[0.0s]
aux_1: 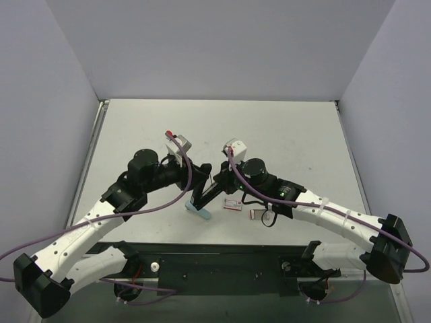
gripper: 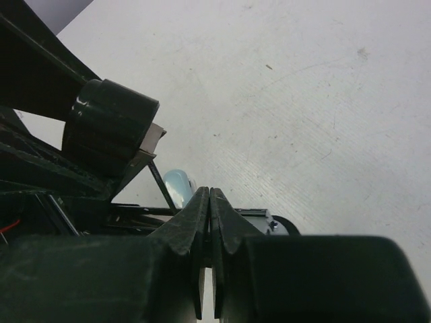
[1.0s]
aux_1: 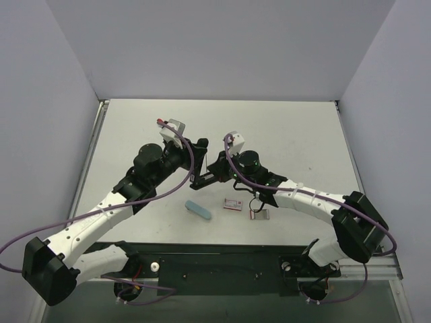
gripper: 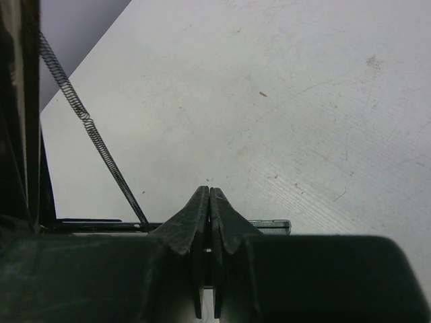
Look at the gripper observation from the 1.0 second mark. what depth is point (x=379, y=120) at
Point (x=379, y=120) sits about 27.6 cm away.
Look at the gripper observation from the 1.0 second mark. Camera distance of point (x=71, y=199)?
Roughly 41.9 cm from the viewpoint.
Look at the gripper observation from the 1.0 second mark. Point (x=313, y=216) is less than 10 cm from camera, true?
No.
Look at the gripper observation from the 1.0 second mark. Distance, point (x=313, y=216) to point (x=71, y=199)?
Estimated: 36.1 cm.
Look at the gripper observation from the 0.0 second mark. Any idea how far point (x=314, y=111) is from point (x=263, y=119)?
Approximately 6.8 cm.
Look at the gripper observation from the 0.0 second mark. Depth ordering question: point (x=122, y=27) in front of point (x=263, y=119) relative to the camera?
No.
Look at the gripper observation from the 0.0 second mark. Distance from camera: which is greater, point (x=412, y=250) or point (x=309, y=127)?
The farther one is point (x=309, y=127).
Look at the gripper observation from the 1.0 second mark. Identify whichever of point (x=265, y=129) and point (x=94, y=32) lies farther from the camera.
It would be point (x=94, y=32).
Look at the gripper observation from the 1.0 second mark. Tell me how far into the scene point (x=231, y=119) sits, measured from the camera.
35.0 cm, roughly.
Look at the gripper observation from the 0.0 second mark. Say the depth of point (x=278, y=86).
Around 38.1 cm.
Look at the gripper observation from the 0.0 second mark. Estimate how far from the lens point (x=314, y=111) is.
Somewhere near 35.7 cm.
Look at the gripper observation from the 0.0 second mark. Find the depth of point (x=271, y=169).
I'd say 34.7 cm.
